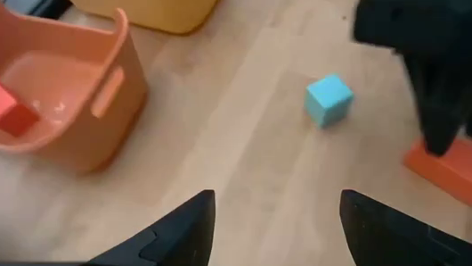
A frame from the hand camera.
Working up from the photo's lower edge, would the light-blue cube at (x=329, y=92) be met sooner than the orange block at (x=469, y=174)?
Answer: no
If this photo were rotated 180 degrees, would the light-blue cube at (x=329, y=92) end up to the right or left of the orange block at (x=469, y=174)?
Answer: right
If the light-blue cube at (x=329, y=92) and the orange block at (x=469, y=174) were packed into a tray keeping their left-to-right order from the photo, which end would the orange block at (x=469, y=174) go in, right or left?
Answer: right
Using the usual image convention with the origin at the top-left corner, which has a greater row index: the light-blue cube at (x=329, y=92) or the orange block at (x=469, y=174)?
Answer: the orange block
